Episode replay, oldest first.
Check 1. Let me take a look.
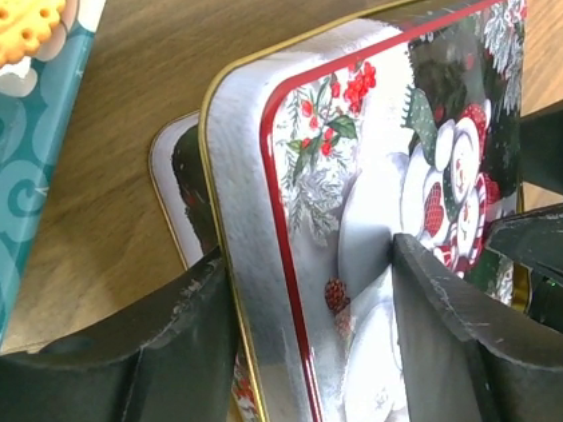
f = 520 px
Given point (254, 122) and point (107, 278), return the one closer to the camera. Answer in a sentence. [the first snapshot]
Between point (254, 122) and point (107, 278), the one more in the foreground is point (254, 122).
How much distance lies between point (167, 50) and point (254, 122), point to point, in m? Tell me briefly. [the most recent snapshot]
Straight-line distance, point (167, 50) to point (254, 122): 0.088 m.
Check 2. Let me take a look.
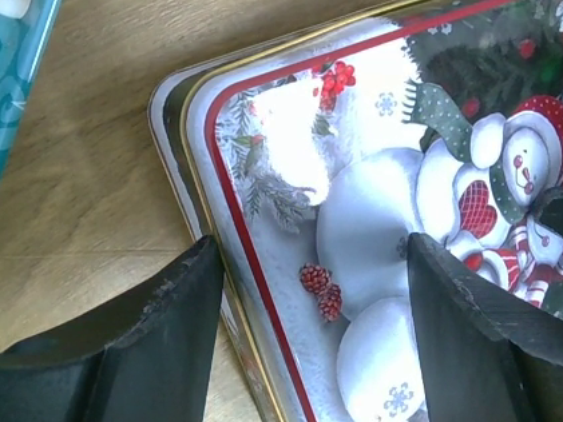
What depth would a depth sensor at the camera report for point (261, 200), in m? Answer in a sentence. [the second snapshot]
Point (261, 200) is at a depth of 0.129 m.
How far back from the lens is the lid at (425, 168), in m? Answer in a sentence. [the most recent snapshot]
The lid at (425, 168) has a depth from the camera of 0.147 m.
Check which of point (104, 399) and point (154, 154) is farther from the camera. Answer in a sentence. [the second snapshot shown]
Of point (104, 399) and point (154, 154), the one farther from the camera is point (154, 154).
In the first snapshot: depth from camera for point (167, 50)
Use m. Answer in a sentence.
Point (167, 50) has a depth from the camera of 0.174 m.
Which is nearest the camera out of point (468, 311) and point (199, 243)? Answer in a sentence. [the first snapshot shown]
Weighing point (468, 311) against point (199, 243) for camera distance, the nearer is point (468, 311).
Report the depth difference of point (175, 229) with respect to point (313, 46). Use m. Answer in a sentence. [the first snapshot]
Relative to point (313, 46), point (175, 229) is further back by 0.063 m.
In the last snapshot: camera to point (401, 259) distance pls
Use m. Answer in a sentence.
In camera coordinates, point (401, 259) has a depth of 0.150 m.
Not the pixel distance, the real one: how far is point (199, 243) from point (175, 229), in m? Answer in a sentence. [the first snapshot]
Going straight from point (199, 243) to point (175, 229) covers 0.021 m.
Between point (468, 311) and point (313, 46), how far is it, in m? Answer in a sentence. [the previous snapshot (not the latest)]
In the real scene, point (313, 46) and point (468, 311) are separated by 0.069 m, point to point.
